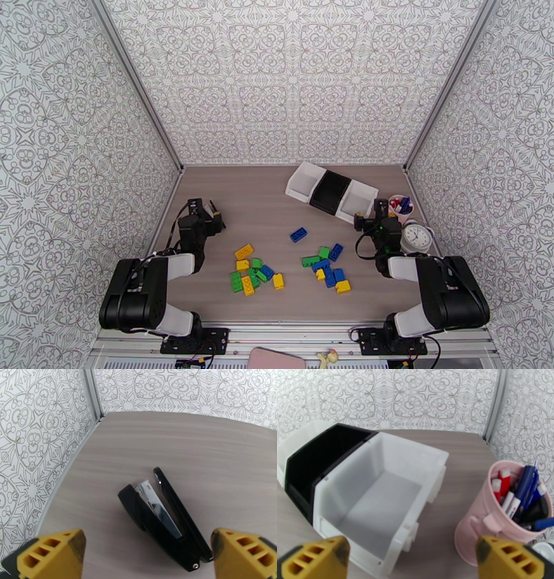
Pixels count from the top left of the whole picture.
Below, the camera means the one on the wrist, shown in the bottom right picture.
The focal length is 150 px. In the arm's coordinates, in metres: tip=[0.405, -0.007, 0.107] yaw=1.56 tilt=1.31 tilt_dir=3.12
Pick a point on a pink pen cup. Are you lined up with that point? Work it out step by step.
Pink pen cup: pixel (501, 514)
Where the gripper would land if lowered straight down: (414, 569)
Gap right in the image ≈ 0.065 m
Gap up in the image ≈ 0.014 m
Image right, in the arm's axes = (cos(yaw), sin(yaw)) = (cos(1.56), sin(1.56)) = (0.011, 1.000)
Image up, in the arm's axes = (-sin(yaw), cos(yaw)) = (-1.000, 0.011)
Move = gap right × image right + gap up × image up = 0.065 × (0.011, 1.000) + 0.014 × (-1.000, 0.011) = (-0.013, 0.065) m
Goal = tip + move = (0.405, -0.007) + (-0.013, 0.065) = (0.392, 0.058) m
Length of the move = √((-0.013)² + 0.065²) = 0.066 m
Lined up (within 0.02 m)? 0.066 ≥ 0.02, so no
